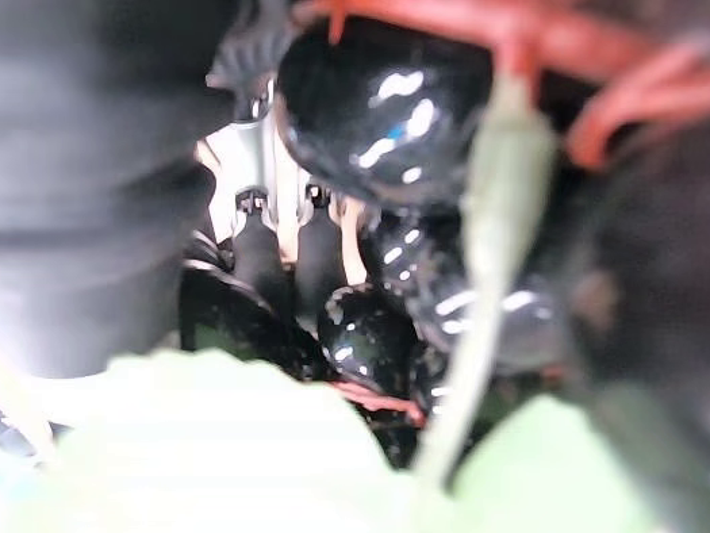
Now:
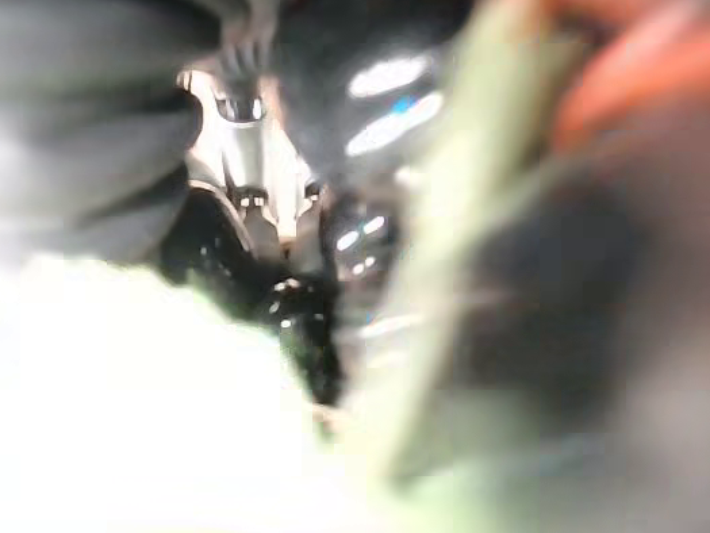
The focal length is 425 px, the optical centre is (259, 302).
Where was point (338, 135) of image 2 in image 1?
[331, 250]
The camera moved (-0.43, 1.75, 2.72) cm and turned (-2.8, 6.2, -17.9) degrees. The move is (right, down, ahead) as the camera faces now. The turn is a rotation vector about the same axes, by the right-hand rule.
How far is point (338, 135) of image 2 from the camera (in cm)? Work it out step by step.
Match in image 1: (331, 250)
Lens distortion: small
Corrected for the turn = (331, 250) rotated by (2.8, -6.2, 17.9) degrees = (301, 247)
Disparity in y = 247 − 135 = 112 px
Pixels from centre = 247 − 302 = -55 px
Depth = (focal length × move down − pixels from centre × move ahead) ÷ disparity = (425 × 1.75 − (-55) × 2.72) ÷ 112 = (743.75 − (-149.6)) ÷ 112 = 893.35 ÷ 112 = 8.0 cm
